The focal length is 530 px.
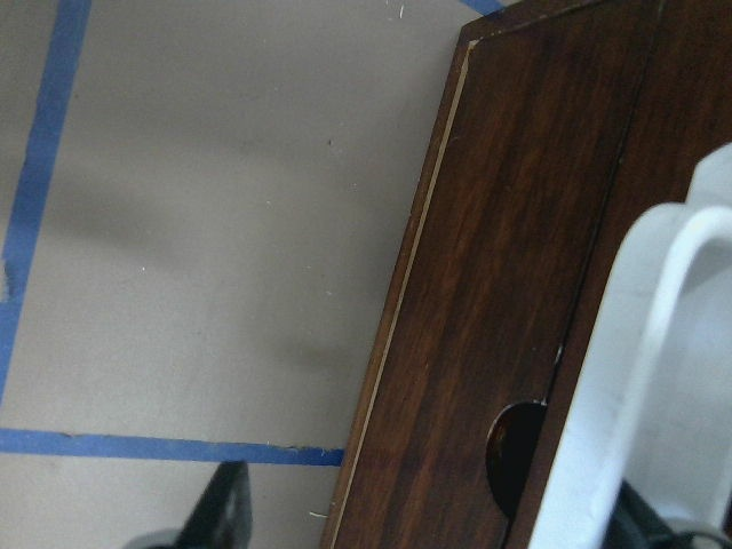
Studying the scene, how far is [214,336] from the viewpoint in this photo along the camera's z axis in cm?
23.7

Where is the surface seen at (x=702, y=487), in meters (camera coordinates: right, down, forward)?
(0.077, 0.051, 0.123)

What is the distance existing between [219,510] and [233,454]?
14.0cm

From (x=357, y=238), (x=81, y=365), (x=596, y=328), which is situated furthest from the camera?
(x=357, y=238)

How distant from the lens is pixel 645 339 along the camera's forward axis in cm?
10.8

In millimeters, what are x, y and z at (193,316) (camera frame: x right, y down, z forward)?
(-78, 20, 231)

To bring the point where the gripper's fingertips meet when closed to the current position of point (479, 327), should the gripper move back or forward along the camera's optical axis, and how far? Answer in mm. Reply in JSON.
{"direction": "forward", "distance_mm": 48}

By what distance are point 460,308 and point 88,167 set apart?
157 millimetres

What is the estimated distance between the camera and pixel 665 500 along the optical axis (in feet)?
0.42

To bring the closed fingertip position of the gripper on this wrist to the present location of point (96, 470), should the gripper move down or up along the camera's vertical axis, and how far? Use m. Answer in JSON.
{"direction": "down", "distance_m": 0.025}

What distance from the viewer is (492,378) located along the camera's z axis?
0.20 m

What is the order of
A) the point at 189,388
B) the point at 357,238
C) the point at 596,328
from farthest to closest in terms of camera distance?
the point at 357,238, the point at 189,388, the point at 596,328

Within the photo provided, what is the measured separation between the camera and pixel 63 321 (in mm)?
209

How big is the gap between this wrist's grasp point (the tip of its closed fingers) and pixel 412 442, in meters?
0.07

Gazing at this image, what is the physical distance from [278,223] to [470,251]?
0.285 ft

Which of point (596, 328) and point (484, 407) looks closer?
point (596, 328)

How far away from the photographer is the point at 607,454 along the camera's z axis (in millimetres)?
110

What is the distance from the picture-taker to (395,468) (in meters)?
0.24

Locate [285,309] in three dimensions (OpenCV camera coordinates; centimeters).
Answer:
(-4.1, 1.8, 24.9)

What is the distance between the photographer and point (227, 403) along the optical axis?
0.804 ft

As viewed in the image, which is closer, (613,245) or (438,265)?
(613,245)

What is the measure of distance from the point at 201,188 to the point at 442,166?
0.11m

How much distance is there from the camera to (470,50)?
0.26 meters

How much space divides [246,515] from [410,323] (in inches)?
5.09

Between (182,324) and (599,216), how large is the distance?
0.17 meters

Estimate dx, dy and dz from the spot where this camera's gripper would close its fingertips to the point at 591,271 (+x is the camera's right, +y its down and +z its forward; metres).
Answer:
(0.059, -0.060, 0.008)

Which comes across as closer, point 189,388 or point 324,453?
point 189,388
